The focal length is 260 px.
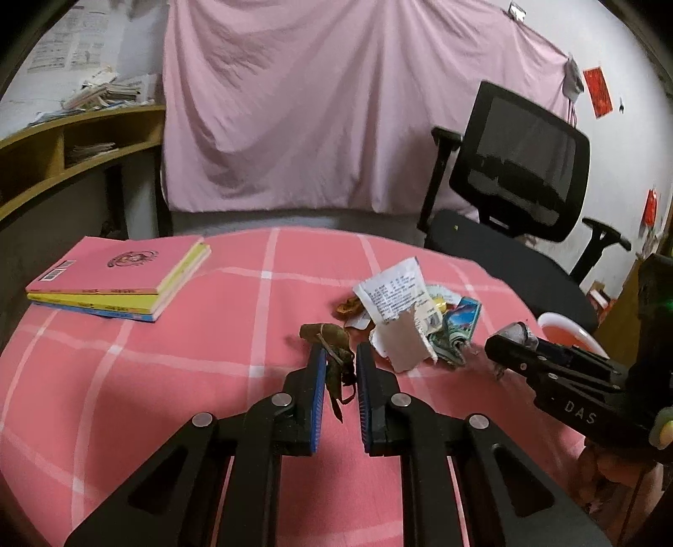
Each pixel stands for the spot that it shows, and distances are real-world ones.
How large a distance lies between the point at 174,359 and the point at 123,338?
0.050 meters

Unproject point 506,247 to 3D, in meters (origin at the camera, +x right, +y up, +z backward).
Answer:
(0.442, 0.097, -0.569)

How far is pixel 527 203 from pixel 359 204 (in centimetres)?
62.1

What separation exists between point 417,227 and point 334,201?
1.298 feet

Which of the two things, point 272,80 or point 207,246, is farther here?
point 272,80

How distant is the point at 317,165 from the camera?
88.4 centimetres

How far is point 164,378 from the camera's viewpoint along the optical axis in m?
0.126

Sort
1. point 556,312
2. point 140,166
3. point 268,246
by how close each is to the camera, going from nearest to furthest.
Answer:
point 268,246
point 556,312
point 140,166

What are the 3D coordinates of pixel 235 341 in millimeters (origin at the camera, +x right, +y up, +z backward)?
(-70, -39, -165)

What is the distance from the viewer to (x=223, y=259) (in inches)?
9.73

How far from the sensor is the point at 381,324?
0.171m

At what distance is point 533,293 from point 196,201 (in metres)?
1.108

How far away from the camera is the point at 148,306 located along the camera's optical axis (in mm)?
153

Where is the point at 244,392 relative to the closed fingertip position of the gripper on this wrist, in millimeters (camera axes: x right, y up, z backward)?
(-55, -29, -5)

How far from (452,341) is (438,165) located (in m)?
0.541

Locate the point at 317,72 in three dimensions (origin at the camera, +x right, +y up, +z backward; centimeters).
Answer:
(-7.3, 74.7, -68.5)

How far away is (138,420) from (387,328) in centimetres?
16.9

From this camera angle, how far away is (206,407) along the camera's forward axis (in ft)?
0.394

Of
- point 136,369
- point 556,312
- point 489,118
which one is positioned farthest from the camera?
point 489,118

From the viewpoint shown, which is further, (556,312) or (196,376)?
(556,312)

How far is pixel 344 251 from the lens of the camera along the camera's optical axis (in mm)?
287

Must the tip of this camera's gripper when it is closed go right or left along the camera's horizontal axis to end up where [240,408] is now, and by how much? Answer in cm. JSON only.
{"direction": "left", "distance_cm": 5.4}

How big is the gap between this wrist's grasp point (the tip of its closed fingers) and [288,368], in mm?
45

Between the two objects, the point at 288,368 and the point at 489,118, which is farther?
the point at 489,118

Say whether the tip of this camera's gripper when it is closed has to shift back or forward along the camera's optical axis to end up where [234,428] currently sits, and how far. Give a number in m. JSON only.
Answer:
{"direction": "back", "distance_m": 0.064}

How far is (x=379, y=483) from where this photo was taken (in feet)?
0.341

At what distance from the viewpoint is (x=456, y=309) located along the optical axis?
0.671 ft
